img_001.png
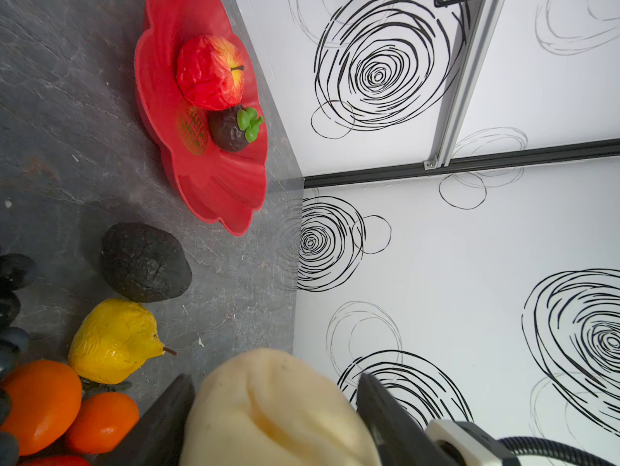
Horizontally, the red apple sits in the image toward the left.
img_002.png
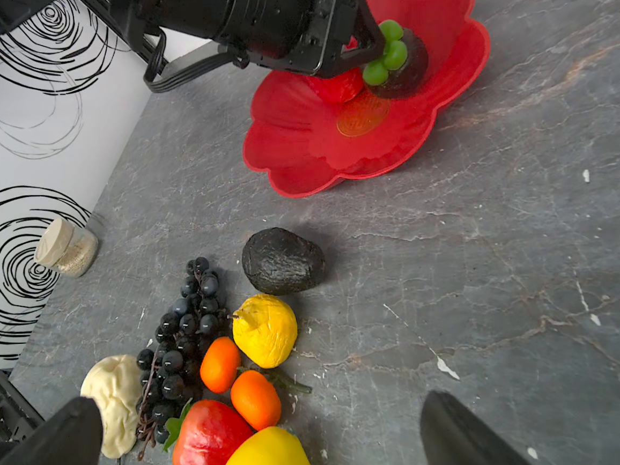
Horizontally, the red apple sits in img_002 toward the left.
